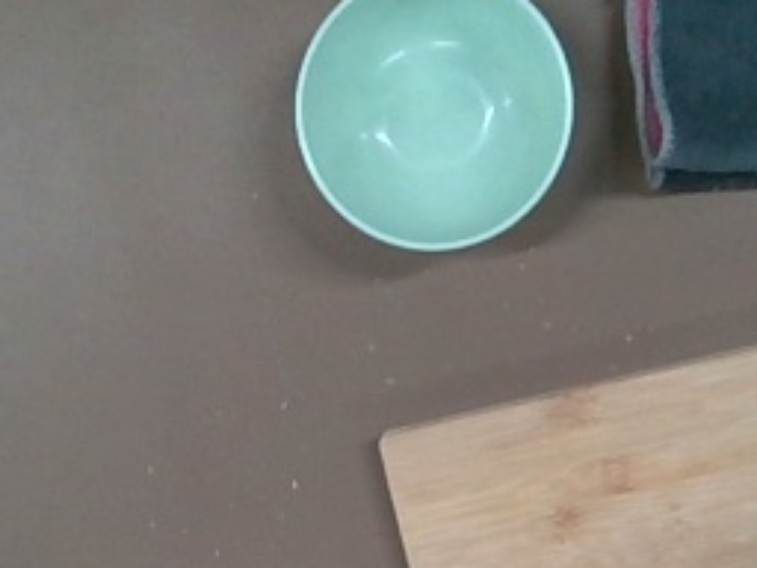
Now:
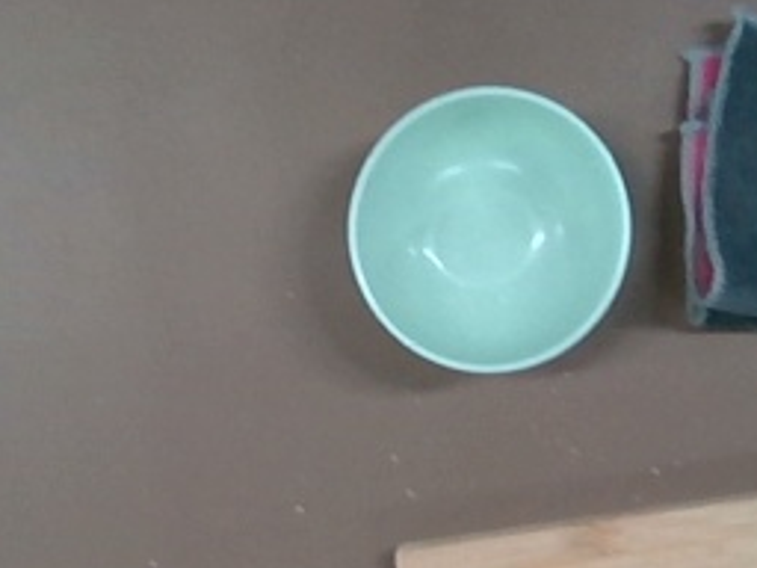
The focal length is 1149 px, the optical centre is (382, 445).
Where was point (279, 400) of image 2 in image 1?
[254, 300]
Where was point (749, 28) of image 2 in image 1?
out of view
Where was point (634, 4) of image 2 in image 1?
out of view
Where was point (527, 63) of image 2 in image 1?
out of view
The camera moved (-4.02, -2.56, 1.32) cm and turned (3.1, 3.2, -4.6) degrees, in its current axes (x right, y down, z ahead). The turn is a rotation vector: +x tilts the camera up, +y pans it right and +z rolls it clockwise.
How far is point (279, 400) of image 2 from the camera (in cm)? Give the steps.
Match in image 1: (254, 300)
Lens distortion: small
With the camera's turn undone = (254, 300) rotated by (-3.1, -3.2, 4.6) degrees = (199, 350)
Shift in x = 199 - 279 = -80 px
Pixels from centre = 199 - 382 = -183 px
Depth = (focal length * move right - pixels from centre * move ahead) / shift = (1149 * (-4.02) - (-183) * 1.32) / (-80) = (-4618.98 - (-241.56)) / (-80) = -4377.42 / (-80) = 54.7 cm
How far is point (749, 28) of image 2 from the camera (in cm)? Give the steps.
Match in image 1: out of view, so can't triangulate
Depth ≈ 50.9 cm
